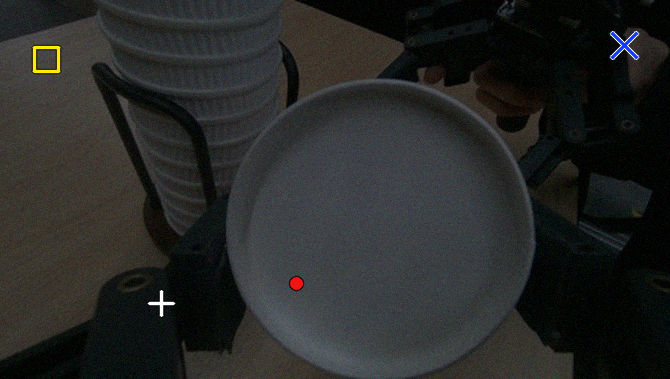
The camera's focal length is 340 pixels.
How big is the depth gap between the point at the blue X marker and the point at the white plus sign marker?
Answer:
0.115 m
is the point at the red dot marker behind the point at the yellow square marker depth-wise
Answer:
no
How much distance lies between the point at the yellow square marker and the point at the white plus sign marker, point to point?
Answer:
0.432 m
